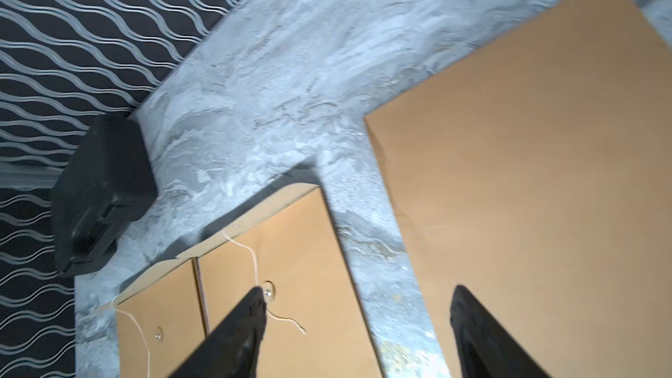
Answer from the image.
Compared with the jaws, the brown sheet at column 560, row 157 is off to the right.
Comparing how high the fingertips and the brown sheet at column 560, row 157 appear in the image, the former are lower.
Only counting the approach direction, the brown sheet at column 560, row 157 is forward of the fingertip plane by 12.7 cm.
